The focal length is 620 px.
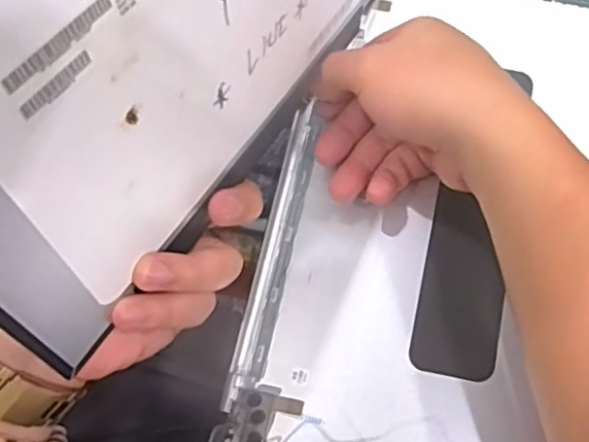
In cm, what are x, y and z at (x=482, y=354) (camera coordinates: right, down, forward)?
(10.7, 7.6, 34.3)

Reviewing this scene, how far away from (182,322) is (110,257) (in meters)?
0.054

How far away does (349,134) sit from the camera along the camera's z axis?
36.6cm

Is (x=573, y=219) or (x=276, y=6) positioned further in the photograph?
(x=276, y=6)

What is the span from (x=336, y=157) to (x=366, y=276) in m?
0.072

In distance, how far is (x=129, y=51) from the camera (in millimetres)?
221

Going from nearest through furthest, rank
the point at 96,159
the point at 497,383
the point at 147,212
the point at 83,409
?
the point at 96,159
the point at 147,212
the point at 497,383
the point at 83,409

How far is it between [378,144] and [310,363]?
13.3 centimetres

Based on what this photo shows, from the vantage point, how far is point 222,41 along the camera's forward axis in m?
0.267

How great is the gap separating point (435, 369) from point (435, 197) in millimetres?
102

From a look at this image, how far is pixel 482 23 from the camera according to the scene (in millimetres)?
394

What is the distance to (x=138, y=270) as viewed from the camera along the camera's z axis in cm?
29.0

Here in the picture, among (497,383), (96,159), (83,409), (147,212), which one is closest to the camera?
(96,159)

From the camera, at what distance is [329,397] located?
350 millimetres

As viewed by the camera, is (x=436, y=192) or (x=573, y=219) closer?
(x=573, y=219)

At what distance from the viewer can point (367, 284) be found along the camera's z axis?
1.193 feet

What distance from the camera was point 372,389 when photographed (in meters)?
0.349

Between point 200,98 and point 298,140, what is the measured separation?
11.7cm

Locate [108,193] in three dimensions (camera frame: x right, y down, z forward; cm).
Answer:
(-7.0, -1.1, 25.1)

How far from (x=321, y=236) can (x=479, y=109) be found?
13.6 centimetres

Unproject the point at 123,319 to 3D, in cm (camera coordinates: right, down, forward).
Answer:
(-7.4, 4.3, 29.2)

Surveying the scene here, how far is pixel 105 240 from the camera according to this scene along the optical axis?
26.6 cm

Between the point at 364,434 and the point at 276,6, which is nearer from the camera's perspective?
the point at 276,6
